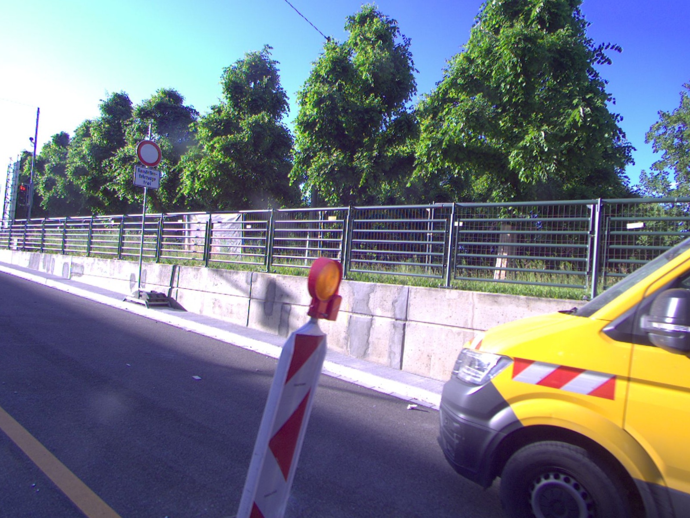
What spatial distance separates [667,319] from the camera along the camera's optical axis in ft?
6.60

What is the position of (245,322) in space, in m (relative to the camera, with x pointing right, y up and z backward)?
(-1.93, -1.20, -8.44)

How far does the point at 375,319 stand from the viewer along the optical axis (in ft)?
21.7

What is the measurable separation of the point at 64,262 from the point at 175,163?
1240 cm

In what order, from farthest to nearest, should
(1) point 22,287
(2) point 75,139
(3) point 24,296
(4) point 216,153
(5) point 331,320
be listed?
(2) point 75,139
(4) point 216,153
(1) point 22,287
(3) point 24,296
(5) point 331,320

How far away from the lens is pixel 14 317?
768cm

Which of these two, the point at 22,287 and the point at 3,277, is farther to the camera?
the point at 3,277

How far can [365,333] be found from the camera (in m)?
6.69

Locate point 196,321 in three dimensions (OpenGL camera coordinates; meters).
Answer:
(-2.94, -1.21, -8.65)

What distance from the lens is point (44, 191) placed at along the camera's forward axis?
33.8 metres

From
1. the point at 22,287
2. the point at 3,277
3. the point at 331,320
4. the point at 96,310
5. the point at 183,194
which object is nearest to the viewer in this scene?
the point at 331,320

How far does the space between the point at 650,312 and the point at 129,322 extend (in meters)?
8.66

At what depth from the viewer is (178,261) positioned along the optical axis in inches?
472

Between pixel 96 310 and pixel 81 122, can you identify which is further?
pixel 81 122

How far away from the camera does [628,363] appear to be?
7.26 feet

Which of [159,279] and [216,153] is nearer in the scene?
[159,279]

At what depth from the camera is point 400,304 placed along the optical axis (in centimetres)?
636

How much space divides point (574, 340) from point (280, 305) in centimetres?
607

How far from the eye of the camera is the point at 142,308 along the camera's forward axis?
968 centimetres

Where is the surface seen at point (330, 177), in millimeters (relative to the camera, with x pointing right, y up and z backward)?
(-472, 2696, -14815)

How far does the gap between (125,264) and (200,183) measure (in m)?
8.32

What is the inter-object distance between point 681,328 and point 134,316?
9.68m

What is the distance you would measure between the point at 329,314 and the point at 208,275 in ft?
11.2
